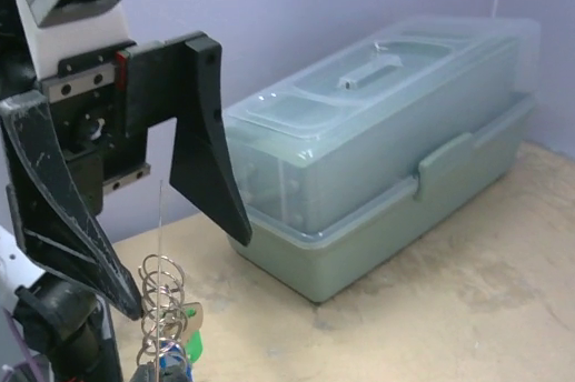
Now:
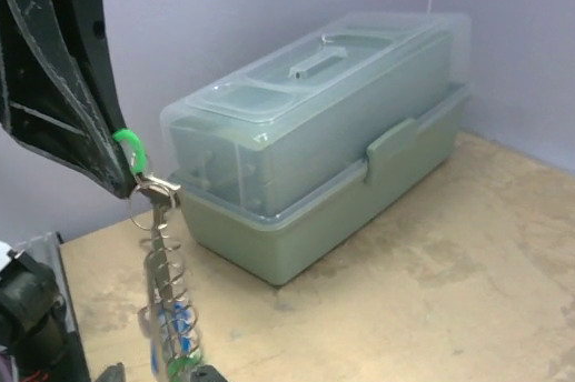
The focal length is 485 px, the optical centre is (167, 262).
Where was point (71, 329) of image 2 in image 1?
[107, 336]
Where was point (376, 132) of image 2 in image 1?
[429, 147]
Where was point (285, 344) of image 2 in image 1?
[323, 365]
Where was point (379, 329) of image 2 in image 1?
[424, 355]
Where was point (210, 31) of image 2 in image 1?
[258, 36]
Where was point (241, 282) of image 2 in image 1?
[280, 296]
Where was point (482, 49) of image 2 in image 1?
[552, 54]
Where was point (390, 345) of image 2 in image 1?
[435, 373]
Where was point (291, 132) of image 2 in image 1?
[338, 148]
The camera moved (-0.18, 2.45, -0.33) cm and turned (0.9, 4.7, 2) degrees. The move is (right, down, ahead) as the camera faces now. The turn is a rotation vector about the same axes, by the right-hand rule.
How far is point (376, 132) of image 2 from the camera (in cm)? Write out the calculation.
Same point in image 1: (429, 147)
Lens distortion: small
Corrected for the turn = (429, 147) rotated by (-0.9, -4.7, -2) degrees = (375, 151)
Shift in y = 151 − 132 = 19 px
Pixels from centre = 151 − 262 = -111 px
Depth = (focal length × move down − pixels from centre × move ahead) / shift = (485 × 2.45 − (-111) × (-0.33)) / 19 = (1188.25 − 36.63) / 19 = 1151.62 / 19 = 60.6 cm
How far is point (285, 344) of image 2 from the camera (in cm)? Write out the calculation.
Same point in image 1: (323, 365)
Lens distortion: small
Corrected for the turn = (323, 365) rotated by (-0.9, -4.7, -2) degrees = (284, 366)
Shift in y = 366 − 344 = 22 px
Pixels from centre = 366 − 262 = 104 px
Depth = (focal length × move down − pixels from centre × move ahead) / shift = (485 × 2.45 − 104 × (-0.33)) / 22 = (1188.25 − (-34.32)) / 22 = 1222.57 / 22 = 55.6 cm
